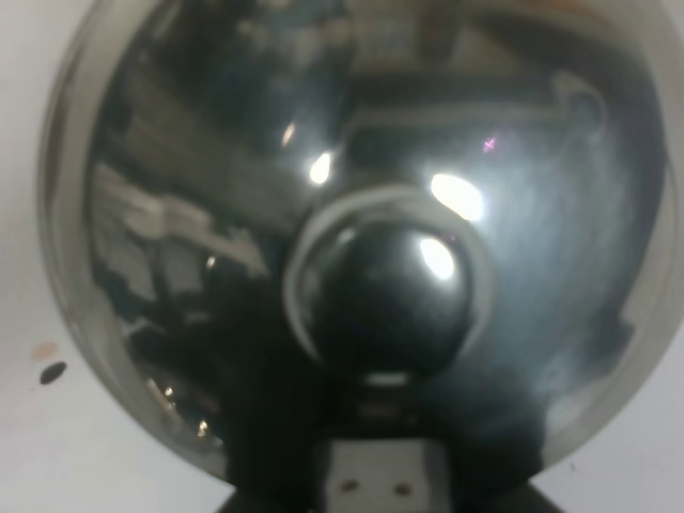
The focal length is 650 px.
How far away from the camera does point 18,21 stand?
16.9 cm

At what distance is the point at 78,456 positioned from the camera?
0.955ft

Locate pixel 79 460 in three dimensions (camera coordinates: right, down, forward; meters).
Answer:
(-0.118, 0.090, 0.292)

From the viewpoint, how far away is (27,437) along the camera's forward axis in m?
0.265

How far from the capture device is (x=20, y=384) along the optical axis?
243 mm

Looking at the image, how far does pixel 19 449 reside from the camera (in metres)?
0.267

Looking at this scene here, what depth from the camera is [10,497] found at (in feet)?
0.916

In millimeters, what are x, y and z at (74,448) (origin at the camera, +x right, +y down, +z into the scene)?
(-118, 83, 286)

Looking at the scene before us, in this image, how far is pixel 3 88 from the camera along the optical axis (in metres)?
0.175

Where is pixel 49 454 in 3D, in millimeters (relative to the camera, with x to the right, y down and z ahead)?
(-125, 84, 279)

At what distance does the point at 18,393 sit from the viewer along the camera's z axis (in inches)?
9.64

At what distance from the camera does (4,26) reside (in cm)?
16.7
